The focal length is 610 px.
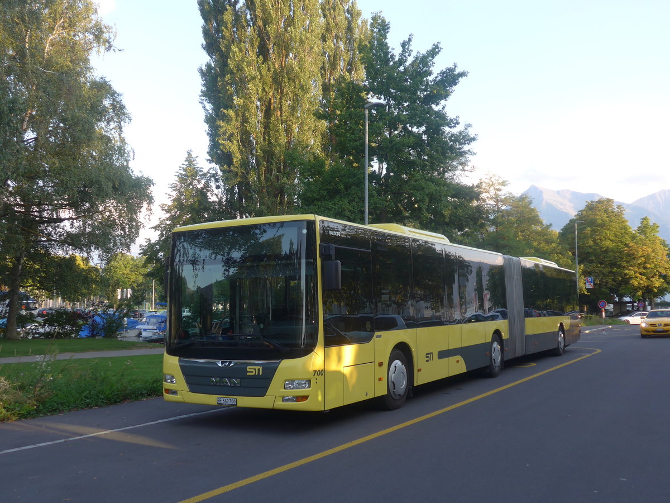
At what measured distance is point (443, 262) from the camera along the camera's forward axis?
12.5 meters

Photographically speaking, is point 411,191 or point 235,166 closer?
point 411,191

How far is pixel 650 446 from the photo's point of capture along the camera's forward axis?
282 inches

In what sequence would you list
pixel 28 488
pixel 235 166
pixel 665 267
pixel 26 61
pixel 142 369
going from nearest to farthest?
pixel 28 488 → pixel 142 369 → pixel 26 61 → pixel 235 166 → pixel 665 267

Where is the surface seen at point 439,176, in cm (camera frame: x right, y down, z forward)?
(479, -341, 2784)

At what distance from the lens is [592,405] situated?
10.1 metres

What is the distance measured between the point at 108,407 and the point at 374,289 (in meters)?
5.46

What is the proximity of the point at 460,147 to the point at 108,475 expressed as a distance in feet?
80.4

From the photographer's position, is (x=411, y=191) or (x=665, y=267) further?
(x=665, y=267)

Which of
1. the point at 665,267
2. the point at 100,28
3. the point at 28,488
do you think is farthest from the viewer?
the point at 665,267

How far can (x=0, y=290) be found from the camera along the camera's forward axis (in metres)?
29.8

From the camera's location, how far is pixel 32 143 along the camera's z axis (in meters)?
25.6

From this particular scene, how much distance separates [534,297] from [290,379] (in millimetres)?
12224

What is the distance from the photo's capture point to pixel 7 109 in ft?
65.3

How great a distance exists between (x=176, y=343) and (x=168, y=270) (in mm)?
1108

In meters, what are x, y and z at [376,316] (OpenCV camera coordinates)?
(0.64, 1.02, 9.50)

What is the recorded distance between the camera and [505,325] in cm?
1559

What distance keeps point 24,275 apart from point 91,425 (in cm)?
2405

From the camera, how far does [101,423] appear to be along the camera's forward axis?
9.29 m

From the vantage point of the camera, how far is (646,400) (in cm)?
1066

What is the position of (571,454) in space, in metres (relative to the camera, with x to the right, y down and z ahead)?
(2.65, 2.27, 6.82)

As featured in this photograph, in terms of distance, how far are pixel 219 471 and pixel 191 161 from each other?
127 feet
